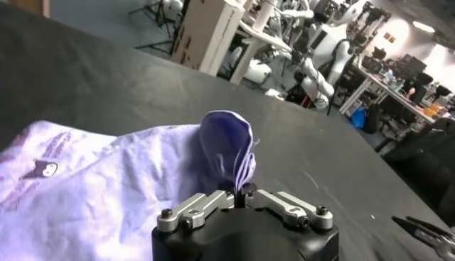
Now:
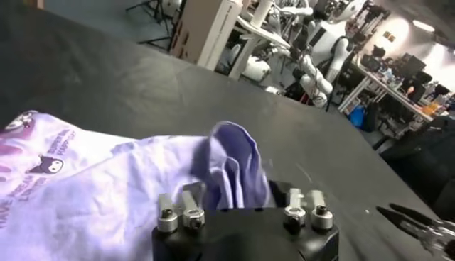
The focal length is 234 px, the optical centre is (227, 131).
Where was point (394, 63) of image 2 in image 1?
[395, 64]
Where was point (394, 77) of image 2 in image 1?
[395, 79]
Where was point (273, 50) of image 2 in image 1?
[274, 53]
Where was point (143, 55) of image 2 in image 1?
[149, 64]
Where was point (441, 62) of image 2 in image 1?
[442, 63]
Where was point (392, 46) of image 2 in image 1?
[393, 47]
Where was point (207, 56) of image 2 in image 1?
[210, 60]
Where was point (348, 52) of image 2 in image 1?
[349, 55]
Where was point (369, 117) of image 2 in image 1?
[370, 118]
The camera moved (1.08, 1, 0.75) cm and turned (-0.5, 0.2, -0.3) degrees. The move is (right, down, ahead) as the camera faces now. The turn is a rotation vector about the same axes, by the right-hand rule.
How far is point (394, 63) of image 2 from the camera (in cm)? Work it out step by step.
Match in image 1: (395, 64)
Lens distortion: small
With the camera's turn undone = (395, 64) rotated by (0.5, -0.2, 0.3) degrees = (395, 63)
Shift in x = 395 - 394 = 1 px, too small to triangulate
Estimated depth ≈ 431.6 cm
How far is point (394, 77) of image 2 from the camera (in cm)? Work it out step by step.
Match in image 1: (395, 79)
Lens distortion: small
With the camera's turn undone = (395, 79) rotated by (0.5, -0.2, 0.3) degrees = (394, 78)
Shift in y = 78 - 77 = 1 px, too small to triangulate
Estimated depth ≈ 402.1 cm
